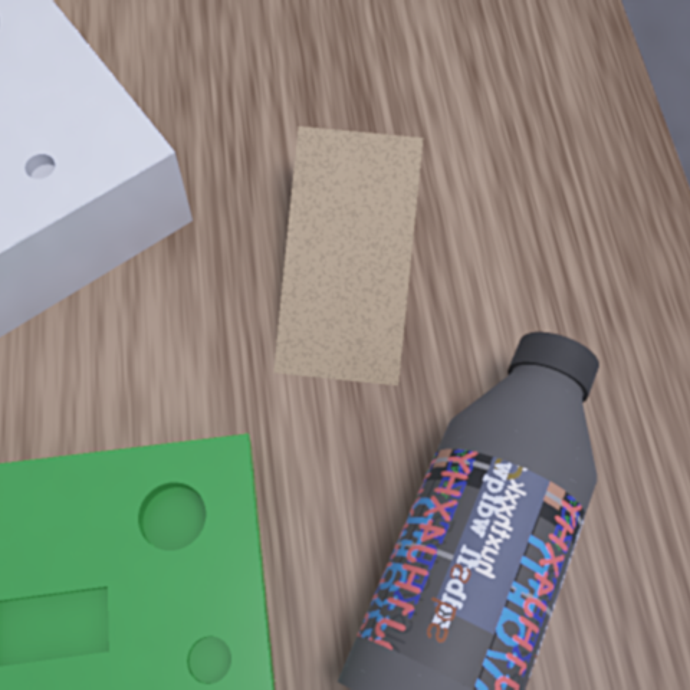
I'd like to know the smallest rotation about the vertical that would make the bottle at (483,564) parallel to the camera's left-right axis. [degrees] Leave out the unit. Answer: 65
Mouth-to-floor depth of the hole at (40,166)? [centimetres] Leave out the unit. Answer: 0.7
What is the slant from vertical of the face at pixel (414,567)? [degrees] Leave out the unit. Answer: 42
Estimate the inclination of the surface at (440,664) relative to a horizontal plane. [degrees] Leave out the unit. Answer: 7
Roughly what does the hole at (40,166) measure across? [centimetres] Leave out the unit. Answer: 1.1
